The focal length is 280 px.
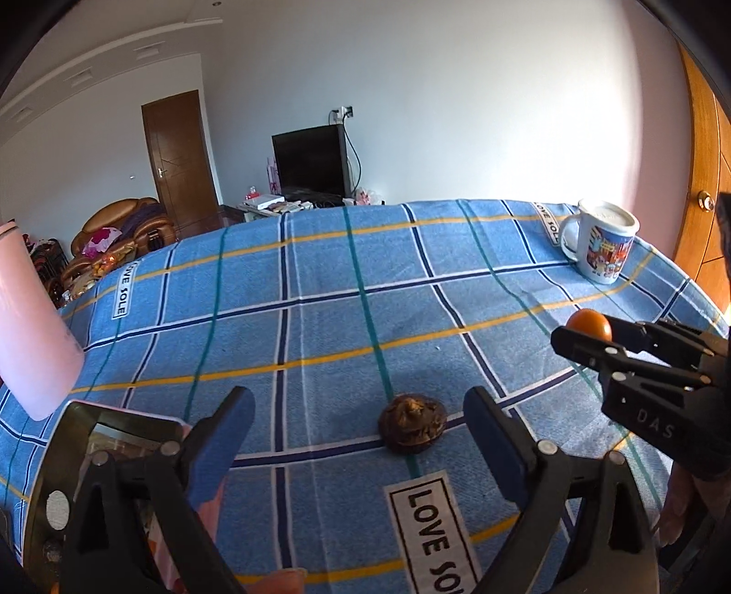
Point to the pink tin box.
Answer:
(80, 423)

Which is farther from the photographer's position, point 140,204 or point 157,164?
point 157,164

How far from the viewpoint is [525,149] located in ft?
2.671

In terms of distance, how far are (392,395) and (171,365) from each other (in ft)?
0.672

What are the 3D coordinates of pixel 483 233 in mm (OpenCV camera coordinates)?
(162, -102, 324)

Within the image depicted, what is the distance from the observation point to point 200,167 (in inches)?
129.26

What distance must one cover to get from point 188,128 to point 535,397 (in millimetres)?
4622

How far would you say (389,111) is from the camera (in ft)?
3.822

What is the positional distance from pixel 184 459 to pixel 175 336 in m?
0.236

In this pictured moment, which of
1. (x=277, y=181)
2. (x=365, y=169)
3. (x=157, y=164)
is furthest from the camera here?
(x=157, y=164)

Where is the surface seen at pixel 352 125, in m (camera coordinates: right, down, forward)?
(-0.027, -1.095, 1.375)

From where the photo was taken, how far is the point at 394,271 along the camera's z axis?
298 mm

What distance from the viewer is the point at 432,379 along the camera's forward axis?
0.196m

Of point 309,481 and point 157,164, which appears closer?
point 309,481

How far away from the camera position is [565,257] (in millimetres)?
321

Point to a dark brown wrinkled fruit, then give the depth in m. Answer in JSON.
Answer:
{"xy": [412, 428], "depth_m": 0.145}

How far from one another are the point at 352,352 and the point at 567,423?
0.176 meters

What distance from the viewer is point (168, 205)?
317.0cm

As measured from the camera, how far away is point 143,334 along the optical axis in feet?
0.830
